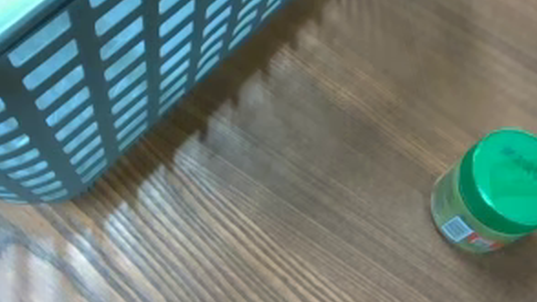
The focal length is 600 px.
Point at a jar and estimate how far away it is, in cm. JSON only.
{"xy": [501, 193], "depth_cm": 37.4}
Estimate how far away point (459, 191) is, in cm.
39.8
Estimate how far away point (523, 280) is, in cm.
43.4
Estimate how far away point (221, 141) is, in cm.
45.8
